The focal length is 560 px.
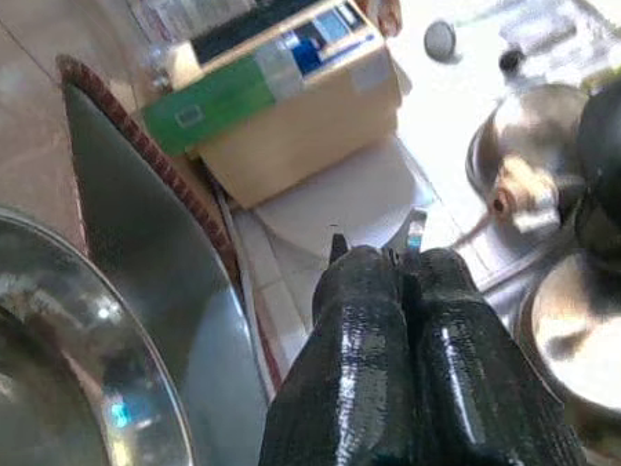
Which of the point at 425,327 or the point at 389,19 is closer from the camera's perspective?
the point at 425,327

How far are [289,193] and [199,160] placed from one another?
0.14 meters

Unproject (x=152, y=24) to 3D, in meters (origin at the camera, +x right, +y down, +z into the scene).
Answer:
(-0.207, -0.275, 0.747)

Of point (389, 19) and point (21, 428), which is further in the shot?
point (389, 19)

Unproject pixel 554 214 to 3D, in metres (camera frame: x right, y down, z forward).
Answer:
(0.236, -0.018, 0.521)

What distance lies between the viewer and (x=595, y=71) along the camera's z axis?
32.56 inches

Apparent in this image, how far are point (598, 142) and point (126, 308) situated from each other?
47.5cm

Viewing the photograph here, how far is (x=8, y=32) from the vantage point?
0.37 metres

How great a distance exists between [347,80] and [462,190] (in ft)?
0.74

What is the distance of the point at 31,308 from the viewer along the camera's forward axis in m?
0.21

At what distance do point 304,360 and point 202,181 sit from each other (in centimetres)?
70.1

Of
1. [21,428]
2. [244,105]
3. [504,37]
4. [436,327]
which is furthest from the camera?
[504,37]

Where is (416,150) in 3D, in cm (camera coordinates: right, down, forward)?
(16.1, -12.3, 83.0)

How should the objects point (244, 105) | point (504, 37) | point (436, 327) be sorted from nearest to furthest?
point (436, 327) → point (244, 105) → point (504, 37)

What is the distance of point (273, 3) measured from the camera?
816 mm

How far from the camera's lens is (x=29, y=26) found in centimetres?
41.3

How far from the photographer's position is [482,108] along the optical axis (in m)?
0.84

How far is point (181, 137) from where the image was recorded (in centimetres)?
61.9

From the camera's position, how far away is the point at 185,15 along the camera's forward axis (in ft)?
2.89

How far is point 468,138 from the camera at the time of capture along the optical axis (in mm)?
817

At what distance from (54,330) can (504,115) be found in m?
0.58

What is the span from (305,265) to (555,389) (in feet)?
1.20

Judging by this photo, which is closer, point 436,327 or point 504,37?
point 436,327
